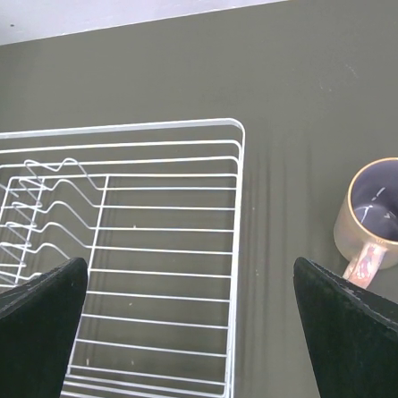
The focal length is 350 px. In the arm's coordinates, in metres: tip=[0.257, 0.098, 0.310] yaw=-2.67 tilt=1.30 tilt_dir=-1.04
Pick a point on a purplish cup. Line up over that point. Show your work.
Purplish cup: pixel (395, 216)
Going straight down, the gripper lands at: (250, 334)
Offset right in the picture ~ 0.178 m
Offset up in the picture ~ 0.125 m
Picture right, in the arm's axes = (cos(yaw), sin(yaw)) = (cos(-2.67), sin(-2.67)) = (-0.891, -0.454)
Picture up, in the arm's axes = (-sin(yaw), cos(yaw)) = (0.454, -0.891)
Move = offset right * picture right + offset up * picture up = 0.178 * (-0.891, -0.454) + 0.125 * (0.454, -0.891) = (-0.102, -0.192) m
Target = tip + move = (0.257, 0.098) + (-0.102, -0.192) = (0.155, -0.094) m
Length of the move = sqrt((-0.102)**2 + (-0.192)**2) = 0.217 m
Already lined up (within 0.02 m)? 0.217 >= 0.02, so no
